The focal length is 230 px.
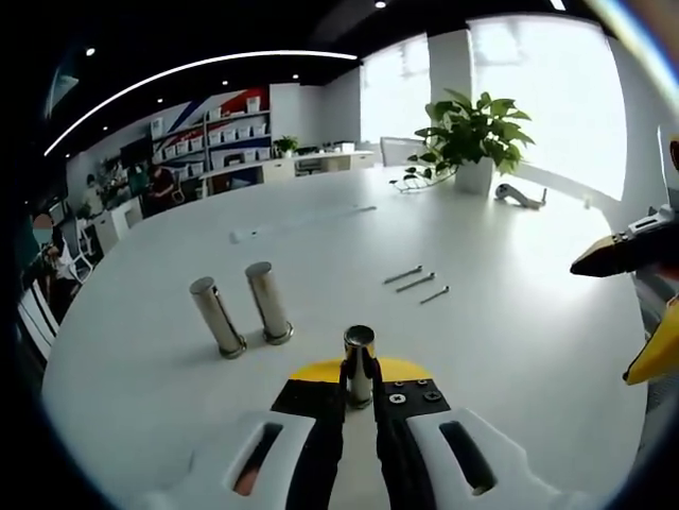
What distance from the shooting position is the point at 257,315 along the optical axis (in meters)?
0.193

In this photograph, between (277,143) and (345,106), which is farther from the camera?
(345,106)

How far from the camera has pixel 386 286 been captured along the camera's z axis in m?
0.230

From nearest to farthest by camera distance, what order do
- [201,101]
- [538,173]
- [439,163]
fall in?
1. [439,163]
2. [538,173]
3. [201,101]

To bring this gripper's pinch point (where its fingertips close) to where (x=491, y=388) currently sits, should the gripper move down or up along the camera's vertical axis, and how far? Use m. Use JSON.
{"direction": "down", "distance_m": 0.032}

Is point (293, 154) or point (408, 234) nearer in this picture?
point (408, 234)

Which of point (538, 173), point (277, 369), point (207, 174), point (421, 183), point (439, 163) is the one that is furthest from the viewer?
point (207, 174)

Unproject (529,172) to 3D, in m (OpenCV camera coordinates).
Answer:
(1.843, -0.920, 1.697)

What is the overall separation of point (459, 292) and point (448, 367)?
0.097 metres

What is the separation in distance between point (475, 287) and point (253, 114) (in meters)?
5.380

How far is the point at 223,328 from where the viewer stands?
13.7 centimetres

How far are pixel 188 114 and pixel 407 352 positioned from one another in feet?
19.355

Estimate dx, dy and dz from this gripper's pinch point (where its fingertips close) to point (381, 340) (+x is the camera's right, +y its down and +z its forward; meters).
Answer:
(0.018, 0.005, 0.053)

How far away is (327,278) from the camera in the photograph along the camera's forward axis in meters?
0.245

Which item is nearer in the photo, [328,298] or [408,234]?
[328,298]

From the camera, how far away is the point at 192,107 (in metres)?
3.184

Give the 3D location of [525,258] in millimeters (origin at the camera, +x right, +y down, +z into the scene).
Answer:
(262, -2, 272)

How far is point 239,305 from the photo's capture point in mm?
204

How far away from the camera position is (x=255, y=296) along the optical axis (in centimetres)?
14.5

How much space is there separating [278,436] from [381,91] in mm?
4311

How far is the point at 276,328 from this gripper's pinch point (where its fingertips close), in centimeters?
7.8

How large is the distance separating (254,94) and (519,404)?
19.403ft

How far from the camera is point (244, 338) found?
16.7 centimetres

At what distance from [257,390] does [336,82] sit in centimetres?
572.9

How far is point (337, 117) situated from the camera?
172.21 inches

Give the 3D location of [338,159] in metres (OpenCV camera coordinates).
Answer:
(-0.241, -1.540, 3.218)

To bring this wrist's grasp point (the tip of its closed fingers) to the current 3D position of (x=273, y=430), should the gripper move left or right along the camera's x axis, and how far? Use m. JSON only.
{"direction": "left", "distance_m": 0.028}
